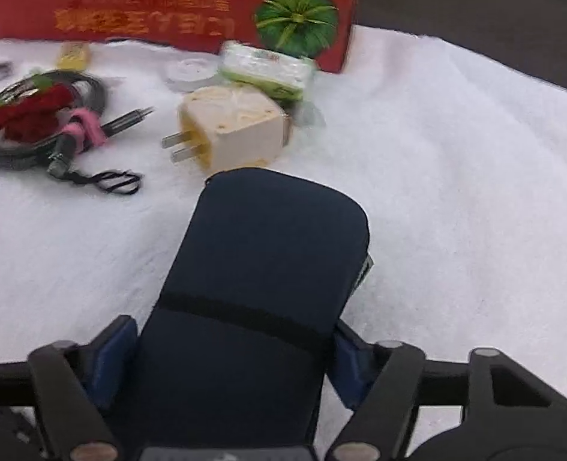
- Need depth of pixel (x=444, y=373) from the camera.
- 8.7 cm.
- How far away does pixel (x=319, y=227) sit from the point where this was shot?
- 13.7 cm.
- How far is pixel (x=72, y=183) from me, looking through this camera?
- 21.4 cm.
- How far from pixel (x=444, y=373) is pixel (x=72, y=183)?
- 20.0 cm.
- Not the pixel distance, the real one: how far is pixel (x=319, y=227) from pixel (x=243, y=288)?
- 3.0 cm.
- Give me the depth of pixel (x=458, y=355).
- 17.5 cm.
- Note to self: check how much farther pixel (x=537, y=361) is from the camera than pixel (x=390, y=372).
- 8.9 cm.
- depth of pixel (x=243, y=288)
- 12.7 cm.
